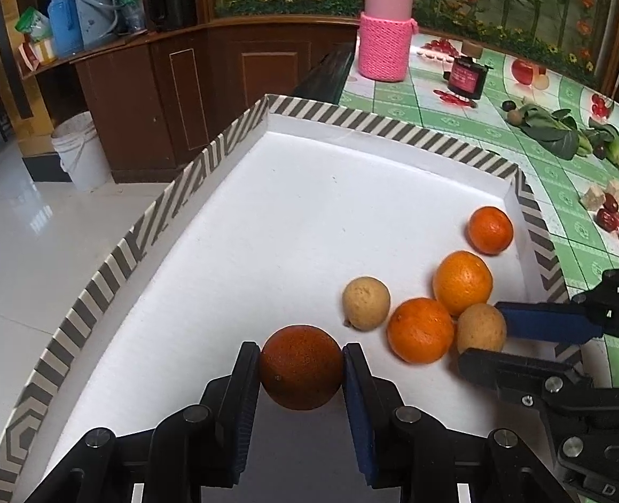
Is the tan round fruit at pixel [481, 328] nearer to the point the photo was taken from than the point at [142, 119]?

Yep.

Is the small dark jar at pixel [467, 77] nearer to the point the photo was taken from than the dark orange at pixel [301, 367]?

Nope.

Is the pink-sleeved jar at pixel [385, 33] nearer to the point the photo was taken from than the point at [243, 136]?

Nope.

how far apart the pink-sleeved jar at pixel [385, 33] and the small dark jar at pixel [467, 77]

142 millimeters.

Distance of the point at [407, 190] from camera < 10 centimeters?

Nope.

